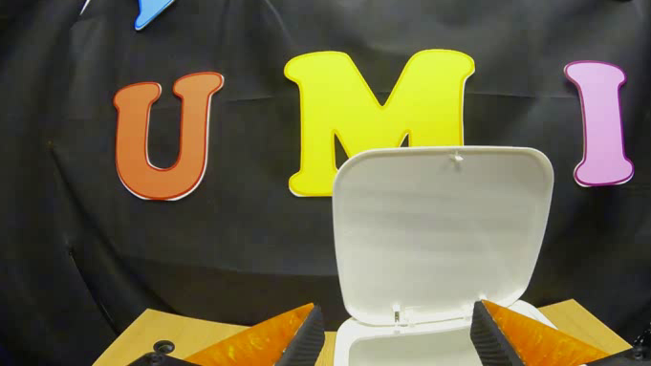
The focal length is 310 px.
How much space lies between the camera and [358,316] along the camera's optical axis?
247 millimetres

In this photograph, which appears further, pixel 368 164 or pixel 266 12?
pixel 266 12

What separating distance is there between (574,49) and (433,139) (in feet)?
1.295

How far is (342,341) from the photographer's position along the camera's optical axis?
228mm

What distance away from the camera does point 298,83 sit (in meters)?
0.494

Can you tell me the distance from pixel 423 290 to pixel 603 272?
1.766 ft

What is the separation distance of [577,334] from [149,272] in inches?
34.61

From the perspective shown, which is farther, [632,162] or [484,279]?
[632,162]

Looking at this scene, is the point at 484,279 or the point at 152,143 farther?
the point at 152,143

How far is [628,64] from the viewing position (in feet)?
1.179

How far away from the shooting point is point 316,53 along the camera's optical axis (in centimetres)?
48.4

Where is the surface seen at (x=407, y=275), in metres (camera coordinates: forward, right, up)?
(0.230, 0.064, -0.086)

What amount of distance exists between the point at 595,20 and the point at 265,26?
71.2 cm

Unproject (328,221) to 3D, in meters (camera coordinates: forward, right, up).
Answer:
(0.522, 0.004, -0.074)

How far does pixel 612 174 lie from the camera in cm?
40.5

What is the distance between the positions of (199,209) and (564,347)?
57.1 centimetres

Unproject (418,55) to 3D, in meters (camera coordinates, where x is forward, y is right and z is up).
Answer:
(0.466, 0.148, 0.250)

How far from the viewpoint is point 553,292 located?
47.9 centimetres

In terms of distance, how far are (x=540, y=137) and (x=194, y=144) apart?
64.0 centimetres

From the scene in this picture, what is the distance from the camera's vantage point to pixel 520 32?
43.1cm

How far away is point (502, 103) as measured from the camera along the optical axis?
46.4cm
